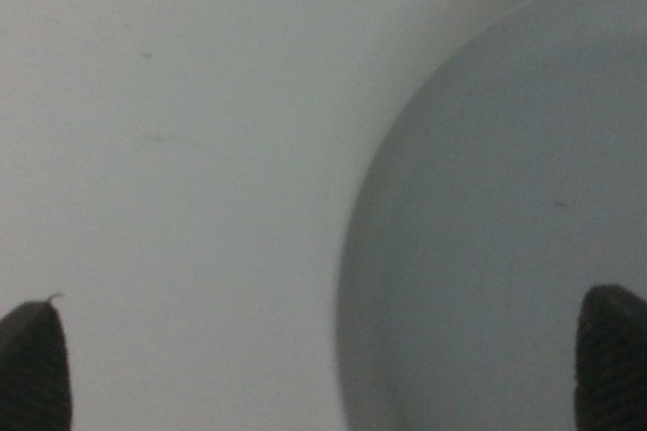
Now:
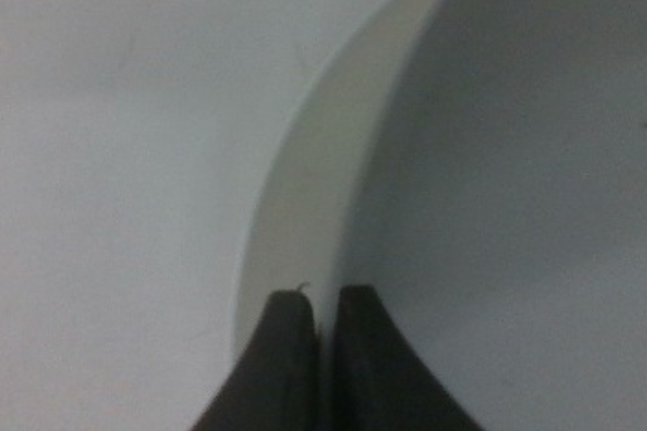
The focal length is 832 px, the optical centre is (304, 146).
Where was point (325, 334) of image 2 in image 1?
on the gripper
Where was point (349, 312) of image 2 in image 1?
on the gripper
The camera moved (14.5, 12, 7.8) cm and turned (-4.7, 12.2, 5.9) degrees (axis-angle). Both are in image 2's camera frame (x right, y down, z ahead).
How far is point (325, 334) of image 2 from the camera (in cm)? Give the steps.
In image 1: it moves with the camera, so can't triangulate
Depth ≈ 12.3 cm
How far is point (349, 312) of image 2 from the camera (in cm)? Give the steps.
In image 1: it moves with the camera, so can't triangulate
Depth ≈ 10.7 cm
